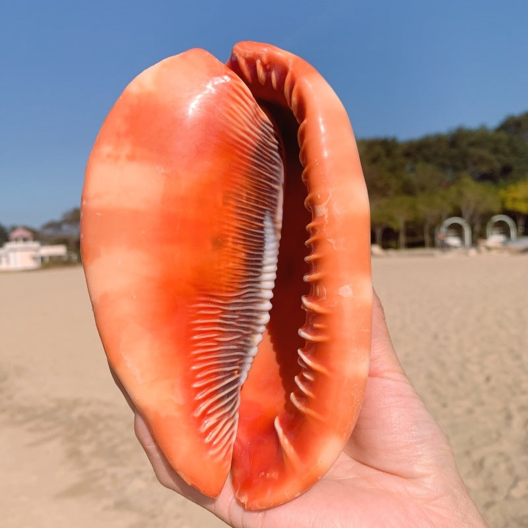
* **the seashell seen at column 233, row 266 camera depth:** 0.278 m
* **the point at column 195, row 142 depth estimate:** 0.275 m
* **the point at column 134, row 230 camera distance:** 0.274 m
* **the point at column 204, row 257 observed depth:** 0.276 m
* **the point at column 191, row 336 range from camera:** 0.276 m
